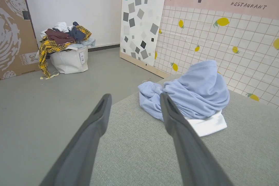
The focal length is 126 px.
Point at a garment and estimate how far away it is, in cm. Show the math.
Location: (193, 90)
Edge pixels: (145, 110), (225, 82)
Span in pixels = sqrt((225 - 145)^2 + (110 - 82)^2) = 85 px
True span: about 20.9 cm
Depth = focal length * true span / span in pixels = 126 * 20.9 / 85 = 31.0 cm
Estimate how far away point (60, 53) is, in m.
1.119
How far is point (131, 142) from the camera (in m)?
0.265
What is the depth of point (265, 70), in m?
0.708
